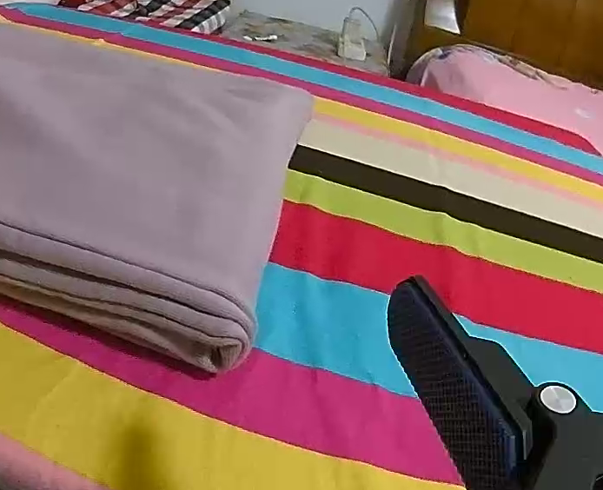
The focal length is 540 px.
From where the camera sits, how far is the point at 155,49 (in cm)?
54.7

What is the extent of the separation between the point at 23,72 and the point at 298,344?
21.7 cm

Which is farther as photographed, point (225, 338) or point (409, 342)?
point (225, 338)

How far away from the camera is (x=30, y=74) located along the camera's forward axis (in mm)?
272

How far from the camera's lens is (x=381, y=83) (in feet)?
2.049

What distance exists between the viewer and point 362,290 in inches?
10.91

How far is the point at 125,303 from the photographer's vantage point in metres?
0.185

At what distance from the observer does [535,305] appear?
0.306 m

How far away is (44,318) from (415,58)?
5.074 feet

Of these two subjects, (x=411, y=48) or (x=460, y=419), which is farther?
(x=411, y=48)

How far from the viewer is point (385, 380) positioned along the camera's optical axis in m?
0.225

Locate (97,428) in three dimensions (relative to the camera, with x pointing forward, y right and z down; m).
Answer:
(0.166, -0.064, 0.065)

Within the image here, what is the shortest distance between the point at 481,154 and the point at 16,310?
0.439 m

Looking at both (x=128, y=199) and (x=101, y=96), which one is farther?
(x=101, y=96)

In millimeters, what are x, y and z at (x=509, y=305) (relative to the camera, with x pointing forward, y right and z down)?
(300, 123, 39)

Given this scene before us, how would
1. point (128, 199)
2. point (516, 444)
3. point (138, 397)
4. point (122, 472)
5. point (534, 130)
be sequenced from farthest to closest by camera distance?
point (534, 130), point (128, 199), point (138, 397), point (122, 472), point (516, 444)

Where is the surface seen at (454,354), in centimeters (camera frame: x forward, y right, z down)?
(9.7, 2.9, 2.1)

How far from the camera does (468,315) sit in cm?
28.2

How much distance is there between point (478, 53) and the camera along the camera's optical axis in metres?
1.369

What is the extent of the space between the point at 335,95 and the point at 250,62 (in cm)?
11.0

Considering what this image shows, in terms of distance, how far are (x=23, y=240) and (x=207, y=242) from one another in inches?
2.77

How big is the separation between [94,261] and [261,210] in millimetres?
87

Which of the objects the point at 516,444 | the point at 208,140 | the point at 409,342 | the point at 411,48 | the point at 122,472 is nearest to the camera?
the point at 516,444
